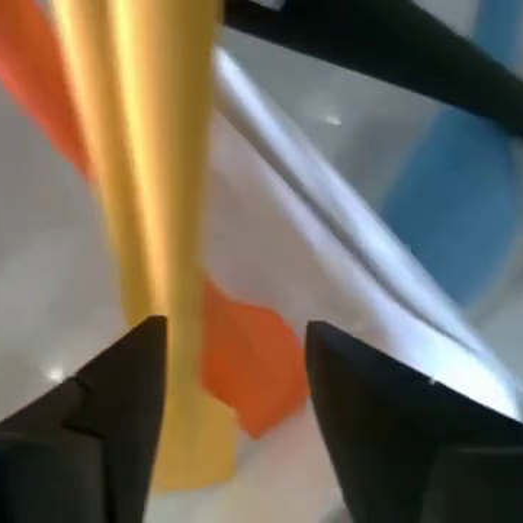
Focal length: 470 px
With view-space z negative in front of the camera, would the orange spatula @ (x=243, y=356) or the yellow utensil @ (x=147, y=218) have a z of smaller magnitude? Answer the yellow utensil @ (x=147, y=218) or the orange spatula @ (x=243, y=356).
the yellow utensil
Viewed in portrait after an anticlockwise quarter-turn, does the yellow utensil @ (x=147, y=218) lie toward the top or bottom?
bottom
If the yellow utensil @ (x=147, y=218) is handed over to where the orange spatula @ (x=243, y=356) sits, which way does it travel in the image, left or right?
right
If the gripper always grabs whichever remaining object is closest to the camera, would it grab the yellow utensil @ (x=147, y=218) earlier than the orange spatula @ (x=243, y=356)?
yes
